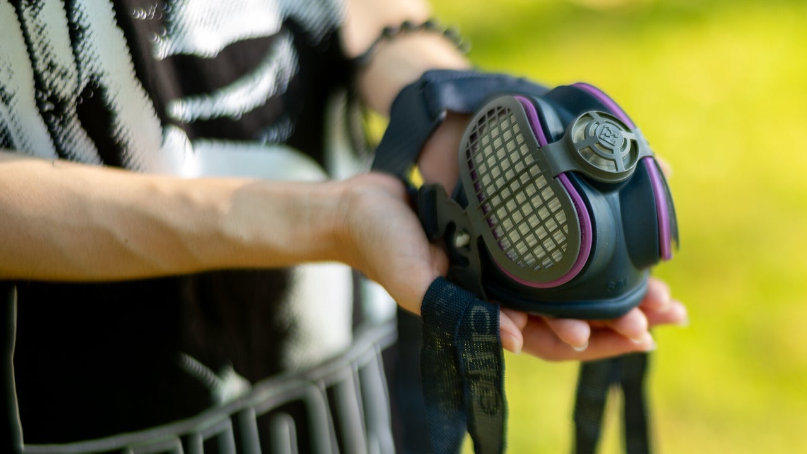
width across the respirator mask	0.118m.
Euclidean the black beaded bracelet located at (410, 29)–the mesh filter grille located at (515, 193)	0.189m.
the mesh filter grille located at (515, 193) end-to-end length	0.081m.
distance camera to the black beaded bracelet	0.696m.
